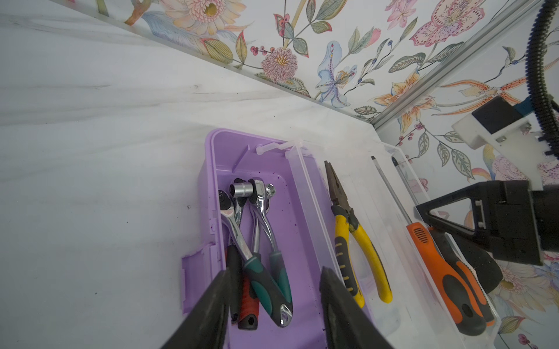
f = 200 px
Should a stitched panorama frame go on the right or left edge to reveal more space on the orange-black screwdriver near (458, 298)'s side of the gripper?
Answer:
right
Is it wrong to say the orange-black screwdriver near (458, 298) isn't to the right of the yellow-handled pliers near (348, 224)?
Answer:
yes
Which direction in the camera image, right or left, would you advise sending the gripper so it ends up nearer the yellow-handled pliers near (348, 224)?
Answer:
right
